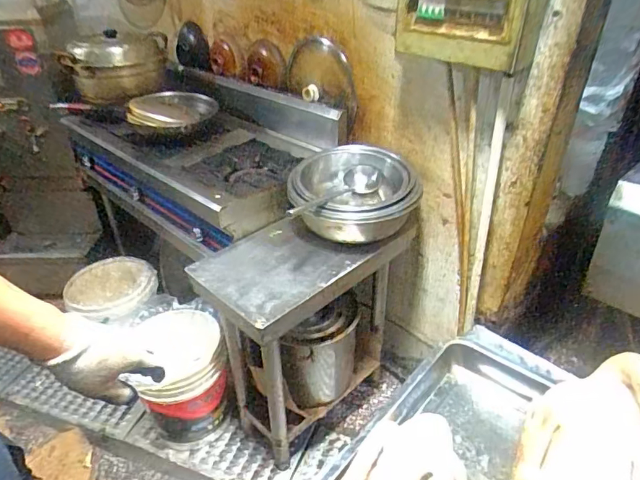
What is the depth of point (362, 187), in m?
1.24
